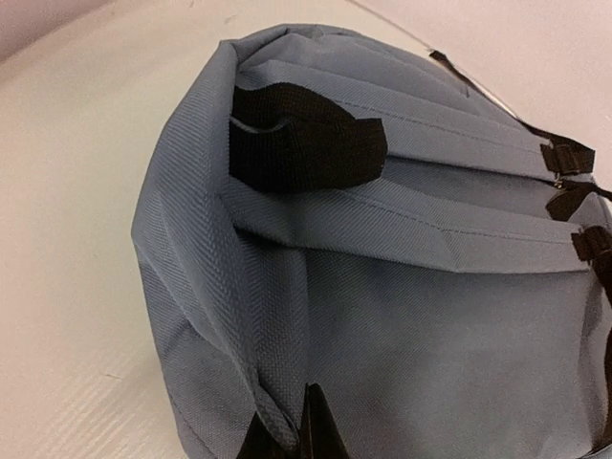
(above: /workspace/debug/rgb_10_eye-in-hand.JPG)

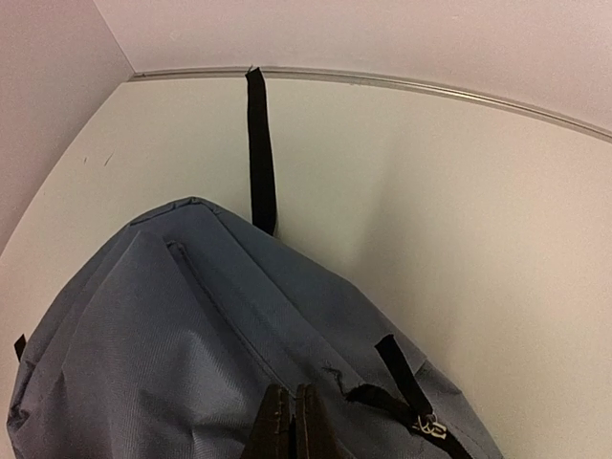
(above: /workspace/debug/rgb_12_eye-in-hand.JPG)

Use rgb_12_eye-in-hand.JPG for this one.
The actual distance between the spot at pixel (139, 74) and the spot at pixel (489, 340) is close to 74.5cm.
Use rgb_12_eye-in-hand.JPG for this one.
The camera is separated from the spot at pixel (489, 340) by 22.4cm.
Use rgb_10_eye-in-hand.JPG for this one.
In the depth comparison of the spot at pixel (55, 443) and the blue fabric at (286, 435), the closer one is the blue fabric at (286, 435).
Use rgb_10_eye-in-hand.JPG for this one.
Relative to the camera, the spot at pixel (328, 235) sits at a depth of 17.9cm.
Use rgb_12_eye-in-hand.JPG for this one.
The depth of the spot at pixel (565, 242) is 24.4cm.
